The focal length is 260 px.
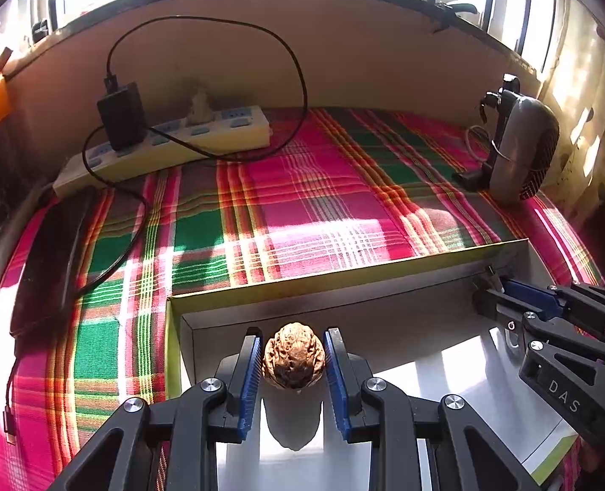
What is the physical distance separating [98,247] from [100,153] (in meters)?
0.137

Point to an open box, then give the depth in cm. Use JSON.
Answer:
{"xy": [334, 277], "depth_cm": 11.9}

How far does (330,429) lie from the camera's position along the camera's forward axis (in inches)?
3.90

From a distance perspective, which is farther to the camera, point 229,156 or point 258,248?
point 229,156

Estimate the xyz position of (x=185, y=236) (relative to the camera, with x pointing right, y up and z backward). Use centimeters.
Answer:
(-8.3, 0.8, -17.3)

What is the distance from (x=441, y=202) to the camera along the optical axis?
223 millimetres

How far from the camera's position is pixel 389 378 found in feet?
0.381

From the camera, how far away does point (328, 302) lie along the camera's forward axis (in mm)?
135

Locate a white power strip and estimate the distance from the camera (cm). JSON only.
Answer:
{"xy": [173, 148], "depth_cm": 22.3}

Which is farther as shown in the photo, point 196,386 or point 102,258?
point 102,258

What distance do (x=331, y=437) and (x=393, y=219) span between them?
15.9 centimetres

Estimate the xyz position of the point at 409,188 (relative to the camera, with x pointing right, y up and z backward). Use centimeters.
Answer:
(10.2, 5.6, -23.0)

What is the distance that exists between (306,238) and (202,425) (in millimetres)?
135

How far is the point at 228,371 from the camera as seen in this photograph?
0.273 feet

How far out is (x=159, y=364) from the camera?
0.112m

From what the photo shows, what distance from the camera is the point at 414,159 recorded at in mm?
275

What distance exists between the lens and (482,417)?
0.325 feet

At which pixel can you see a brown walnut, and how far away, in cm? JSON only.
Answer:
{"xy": [294, 355], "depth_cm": 9.7}

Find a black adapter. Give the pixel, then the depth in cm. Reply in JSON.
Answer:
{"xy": [121, 114], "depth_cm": 19.3}

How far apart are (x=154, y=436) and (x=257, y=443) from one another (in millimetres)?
54

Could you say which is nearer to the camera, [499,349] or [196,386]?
[196,386]
